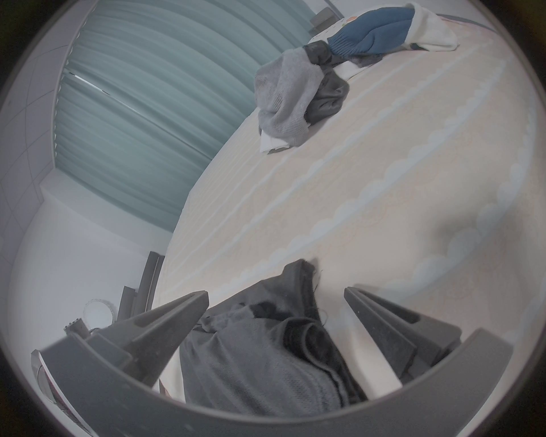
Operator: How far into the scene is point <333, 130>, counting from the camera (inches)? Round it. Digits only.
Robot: 7
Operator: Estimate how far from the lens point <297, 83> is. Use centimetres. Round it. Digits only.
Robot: 17
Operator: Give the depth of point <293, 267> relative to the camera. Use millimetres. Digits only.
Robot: 111
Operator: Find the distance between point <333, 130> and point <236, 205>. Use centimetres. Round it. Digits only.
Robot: 23
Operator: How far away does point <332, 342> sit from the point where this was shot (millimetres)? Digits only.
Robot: 82
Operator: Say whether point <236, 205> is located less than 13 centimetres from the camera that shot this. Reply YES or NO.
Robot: NO
